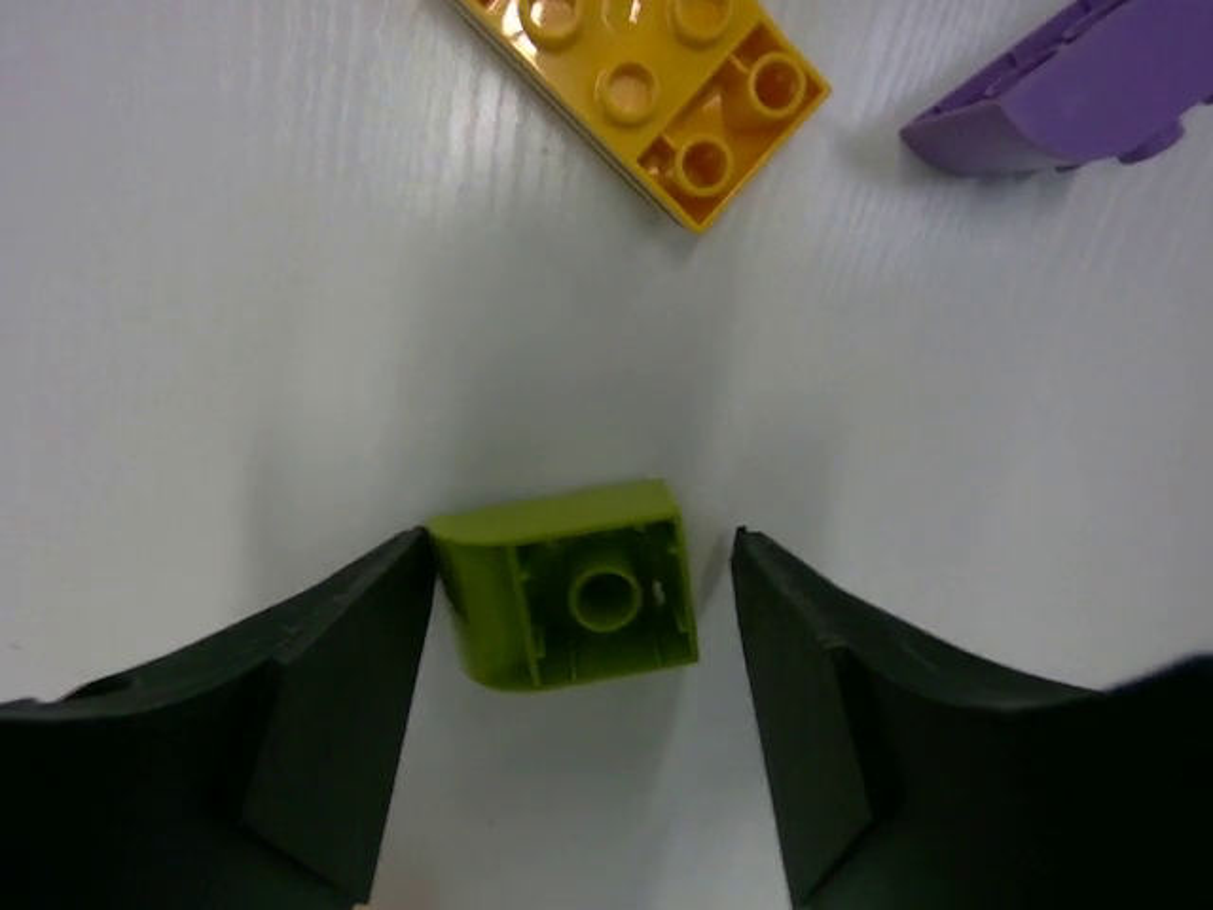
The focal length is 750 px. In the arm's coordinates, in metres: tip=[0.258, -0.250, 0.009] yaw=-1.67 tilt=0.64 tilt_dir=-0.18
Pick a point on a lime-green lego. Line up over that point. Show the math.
Lime-green lego: at (571, 590)
Where the gripper would land: (580, 548)
Gap right in the image ≈ -0.002 m
Gap up in the image ≈ -0.001 m
Image right, in the arm's axes = (cos(yaw), sin(yaw)) = (cos(-1.67), sin(-1.67)) = (-0.099, -0.995)
Image up, in the arm's axes = (-sin(yaw), cos(yaw)) = (0.995, -0.099)
Move = gap right × image right + gap up × image up = -0.002 × (-0.099, -0.995) + (-0.001) × (0.995, -0.099) = (-0.001, 0.002) m
Goal = tip + move = (0.258, -0.250) + (-0.001, 0.002) = (0.257, -0.248) m
Distance to move = √((-0.001)² + 0.002²) = 0.002 m
Lined up before the move (within 0.02 m)? 0.002 < 0.02, so yes
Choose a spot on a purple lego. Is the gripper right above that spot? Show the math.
Purple lego: at (1071, 97)
Where the gripper would land: (580, 548)
Gap right in the image ≈ 0.076 m
Gap up in the image ≈ 0.079 m
Image right, in the arm's axes = (cos(yaw), sin(yaw)) = (cos(-1.67), sin(-1.67)) = (-0.099, -0.995)
Image up, in the arm's axes = (-sin(yaw), cos(yaw)) = (0.995, -0.099)
Move = gap right × image right + gap up × image up = 0.076 × (-0.099, -0.995) + 0.079 × (0.995, -0.099) = (0.071, -0.083) m
Goal = tip + move = (0.258, -0.250) + (0.071, -0.083) = (0.329, -0.333) m
Distance to move = √(0.071² + (-0.083)²) = 0.109 m
Lined up (within 0.02 m)? 0.109 ≥ 0.02, so no
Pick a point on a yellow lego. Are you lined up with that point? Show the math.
Yellow lego: at (654, 86)
Where the gripper would land: (580, 548)
Gap right in the image ≈ 0.013 m
Gap up in the image ≈ 0.082 m
Image right, in the arm's axes = (cos(yaw), sin(yaw)) = (cos(-1.67), sin(-1.67)) = (-0.099, -0.995)
Image up, in the arm's axes = (-sin(yaw), cos(yaw)) = (0.995, -0.099)
Move = gap right × image right + gap up × image up = 0.013 × (-0.099, -0.995) + 0.082 × (0.995, -0.099) = (0.080, -0.021) m
Goal = tip + move = (0.258, -0.250) + (0.080, -0.021) = (0.338, -0.271) m
Distance to move = √(0.080² + (-0.021)²) = 0.083 m
Lined up (within 0.02 m)? 0.083 ≥ 0.02, so no
